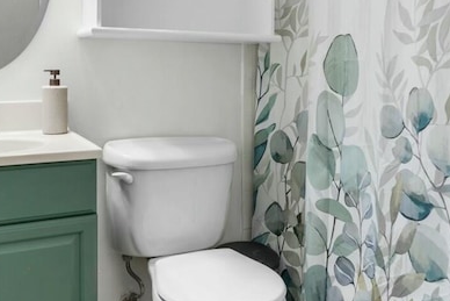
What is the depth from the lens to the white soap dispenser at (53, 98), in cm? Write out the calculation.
Edges: (55, 69), (55, 135)
Physical size across the view ≈ 21.9 cm
Apparent size = 135 - 69 = 66 px
Focal length ≈ 540 px
Depth = focal length · physical size / apparent size = 540 · 21.9 / 66 = 179.2 cm
